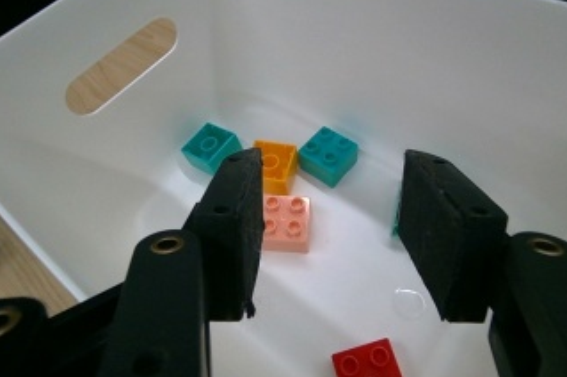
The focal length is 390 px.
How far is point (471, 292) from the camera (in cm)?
7.7
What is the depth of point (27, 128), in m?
0.200
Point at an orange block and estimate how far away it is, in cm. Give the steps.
Pixel: (285, 208)
Endpoints: (287, 196), (287, 251)
Apparent size = 251 − 196 = 55 px
True size ≈ 3.6 cm
Distance = focal length × true size / apparent size = 390 × 3.6 / 55 = 25.5 cm
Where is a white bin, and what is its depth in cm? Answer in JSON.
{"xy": [450, 66], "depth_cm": 19.7}
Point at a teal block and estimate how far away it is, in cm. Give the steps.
Pixel: (214, 143)
Endpoints: (194, 166), (228, 132)
Apparent size = √((228 − 194)² + (166 − 132)²) = 48 px
True size ≈ 3.5 cm
Distance = focal length × true size / apparent size = 390 × 3.5 / 48 = 28.4 cm
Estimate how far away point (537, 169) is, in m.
0.201
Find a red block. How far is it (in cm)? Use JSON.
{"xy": [367, 361], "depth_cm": 19.7}
